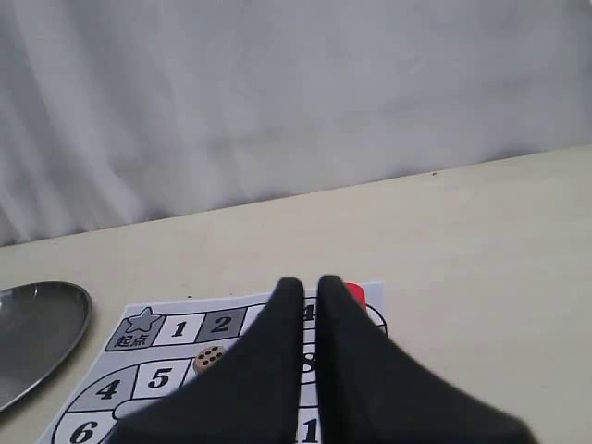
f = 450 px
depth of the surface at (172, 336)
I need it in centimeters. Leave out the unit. 47.7
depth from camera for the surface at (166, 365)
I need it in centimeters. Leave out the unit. 43.8
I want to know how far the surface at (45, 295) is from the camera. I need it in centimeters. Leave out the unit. 59.7
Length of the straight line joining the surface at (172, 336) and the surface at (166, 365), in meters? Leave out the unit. 0.043
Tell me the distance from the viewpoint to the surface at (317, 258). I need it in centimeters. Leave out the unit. 55.5
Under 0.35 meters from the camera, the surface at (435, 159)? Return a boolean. False
